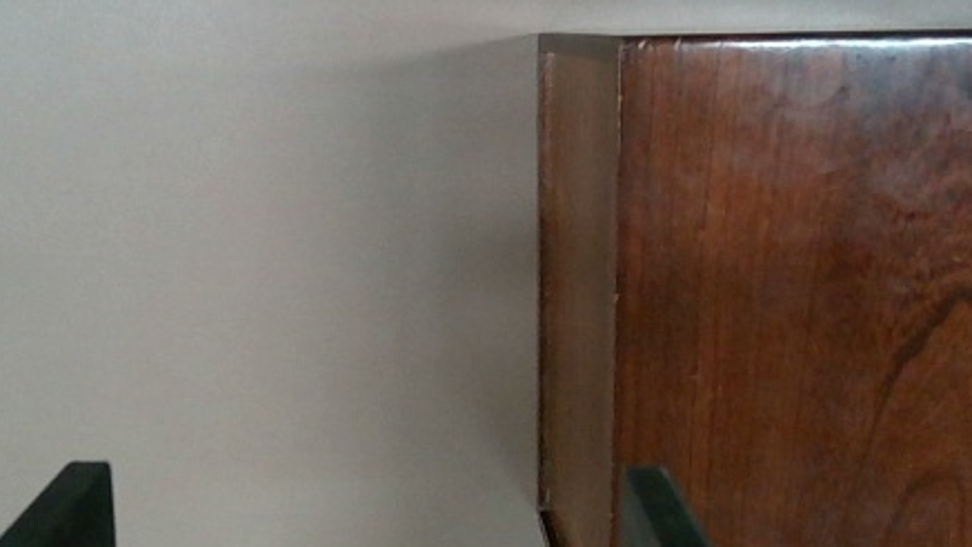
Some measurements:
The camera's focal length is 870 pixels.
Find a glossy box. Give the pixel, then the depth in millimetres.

(x=837, y=334), 388 mm

